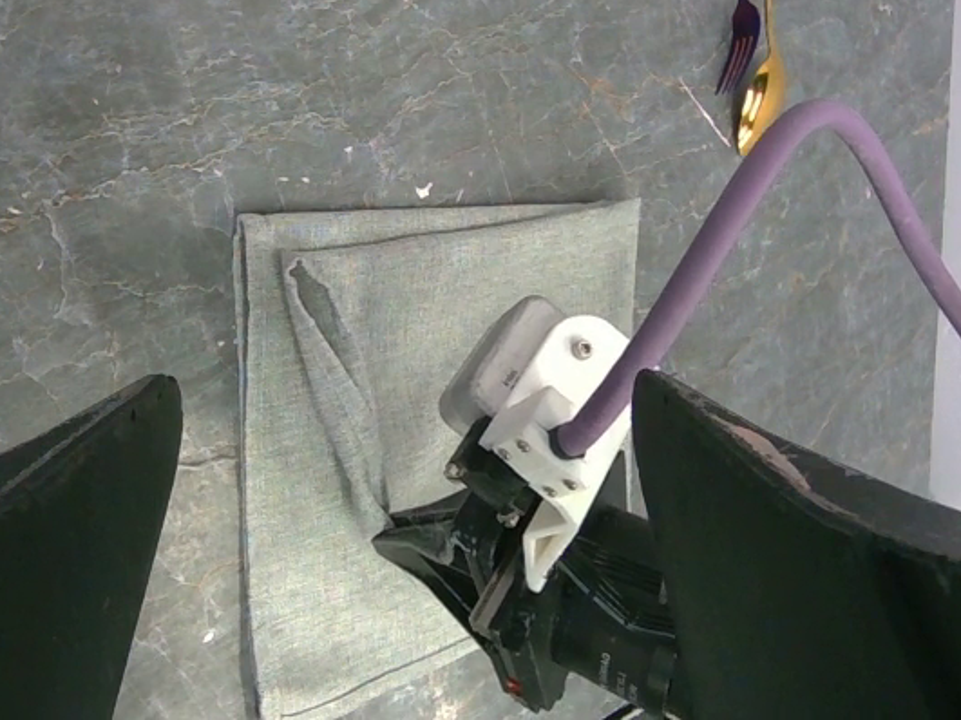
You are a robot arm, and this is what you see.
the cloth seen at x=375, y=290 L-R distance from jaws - 0.6 inches left.
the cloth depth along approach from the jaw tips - 6.2 inches.
